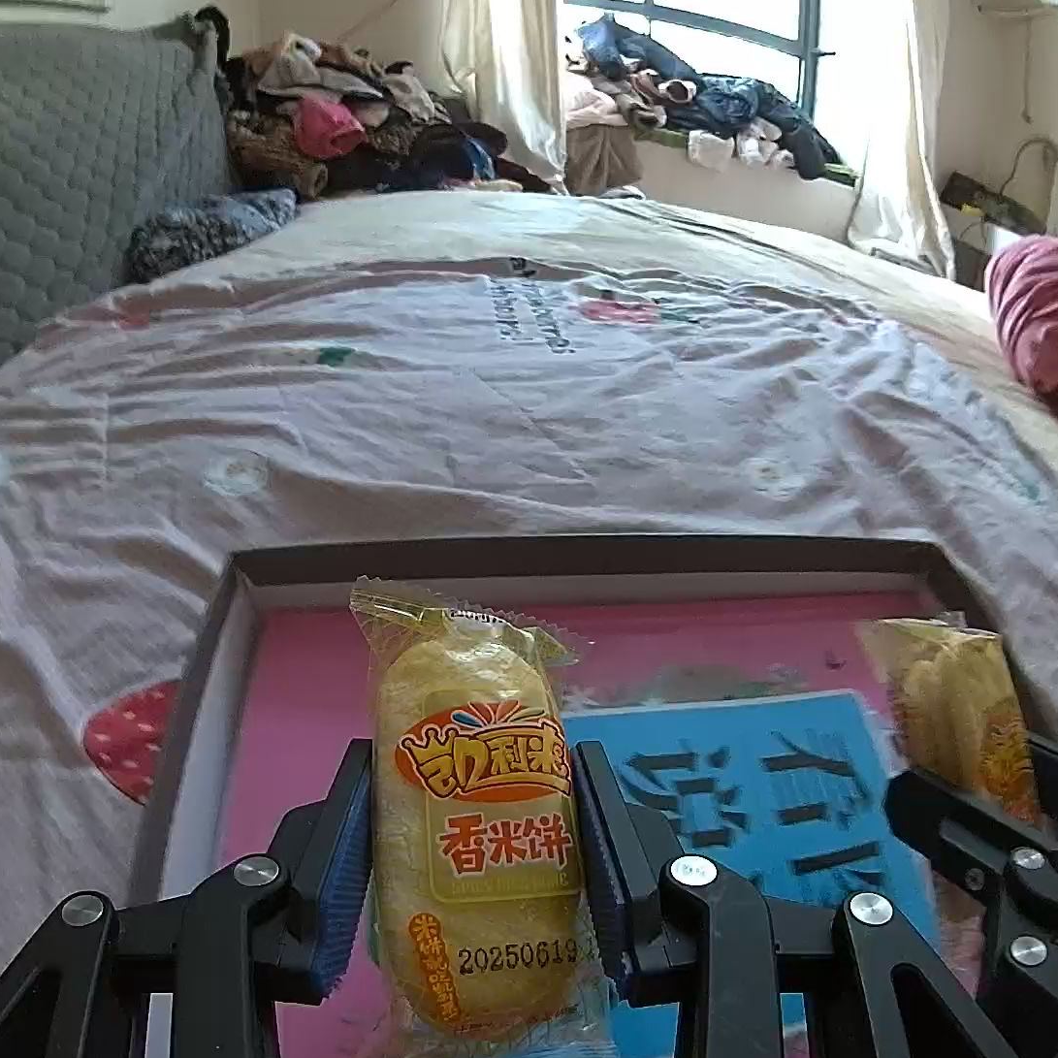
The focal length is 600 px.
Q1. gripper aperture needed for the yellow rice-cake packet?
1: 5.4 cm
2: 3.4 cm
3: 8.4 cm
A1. 2

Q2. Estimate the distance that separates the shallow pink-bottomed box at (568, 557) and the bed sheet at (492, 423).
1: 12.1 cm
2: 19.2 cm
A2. 1

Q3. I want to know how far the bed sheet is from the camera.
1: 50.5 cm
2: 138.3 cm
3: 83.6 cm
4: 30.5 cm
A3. 4

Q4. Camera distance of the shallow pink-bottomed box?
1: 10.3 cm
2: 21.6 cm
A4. 2

